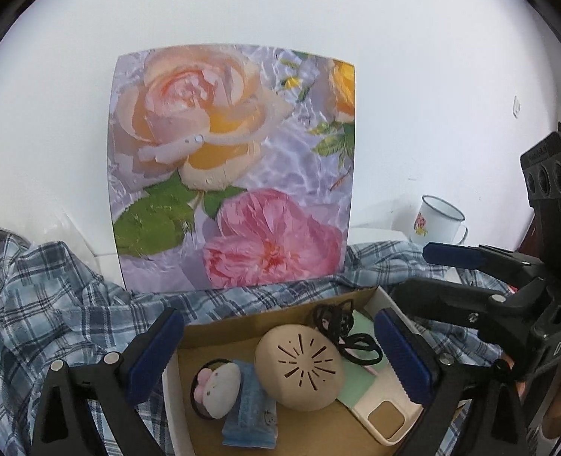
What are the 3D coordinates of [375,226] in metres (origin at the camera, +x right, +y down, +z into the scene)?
(0.211, -0.005, 0.485)

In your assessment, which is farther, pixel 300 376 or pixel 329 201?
pixel 329 201

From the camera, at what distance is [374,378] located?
171 millimetres

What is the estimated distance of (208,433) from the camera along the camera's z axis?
0.124m

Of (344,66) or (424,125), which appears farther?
(424,125)

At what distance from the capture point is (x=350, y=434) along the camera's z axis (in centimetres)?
13.3

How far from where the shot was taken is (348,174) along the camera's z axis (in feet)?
0.918

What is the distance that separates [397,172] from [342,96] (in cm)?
24.9

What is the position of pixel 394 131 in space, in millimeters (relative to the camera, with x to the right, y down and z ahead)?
(216, -187, 374)

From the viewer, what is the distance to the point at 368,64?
29.1 cm

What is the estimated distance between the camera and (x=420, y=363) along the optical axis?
0.060 meters

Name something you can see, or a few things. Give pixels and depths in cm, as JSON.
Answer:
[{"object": "enamel mug", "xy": [435, 222], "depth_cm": 37.1}, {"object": "open cardboard box", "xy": [272, 316], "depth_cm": 20.8}, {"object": "blue packet", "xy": [252, 415], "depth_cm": 12.4}, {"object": "beige slotted dome", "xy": [298, 368], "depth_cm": 15.4}, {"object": "cream phone case", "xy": [386, 415], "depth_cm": 14.7}, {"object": "floral rose board", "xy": [231, 170], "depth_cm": 23.9}]

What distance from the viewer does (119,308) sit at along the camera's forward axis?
0.186m

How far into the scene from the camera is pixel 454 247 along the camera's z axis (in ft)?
0.504

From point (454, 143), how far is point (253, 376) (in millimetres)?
651

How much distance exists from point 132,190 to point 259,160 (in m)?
0.146

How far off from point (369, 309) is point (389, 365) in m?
0.078

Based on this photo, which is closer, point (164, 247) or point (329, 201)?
point (164, 247)
